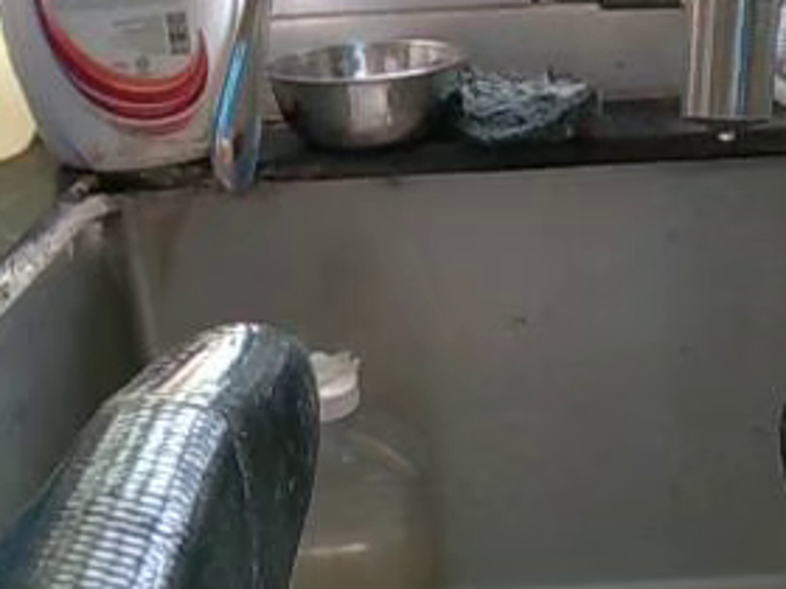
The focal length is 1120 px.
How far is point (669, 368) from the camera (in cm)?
51.5
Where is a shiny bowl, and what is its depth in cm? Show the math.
Location: (369, 93)
Opposite edges: (278, 104), (452, 86)
Span in the image = √((452 - 278)² + (104 - 86)²) = 175 px
Real span ≈ 7.4 cm
Distance = focal length · real span / span in the image = 1120 · 7.4 / 175 = 47.4 cm
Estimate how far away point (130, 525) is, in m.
0.063
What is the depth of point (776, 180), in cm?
48.3
